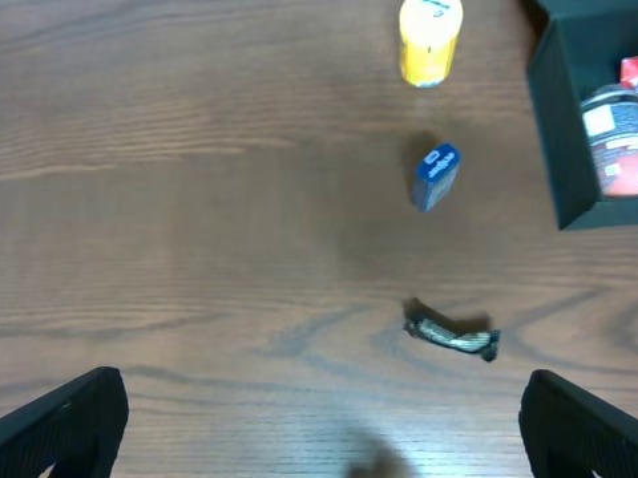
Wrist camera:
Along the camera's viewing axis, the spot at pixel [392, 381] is 40 centimeters out.
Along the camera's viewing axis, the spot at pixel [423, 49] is 41 centimeters out.
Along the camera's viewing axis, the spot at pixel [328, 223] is 45 centimeters out.
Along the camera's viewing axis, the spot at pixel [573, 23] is 41 centimeters out.
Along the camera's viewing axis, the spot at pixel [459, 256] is 42 centimeters out.
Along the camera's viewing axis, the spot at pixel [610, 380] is 37 centimeters out.
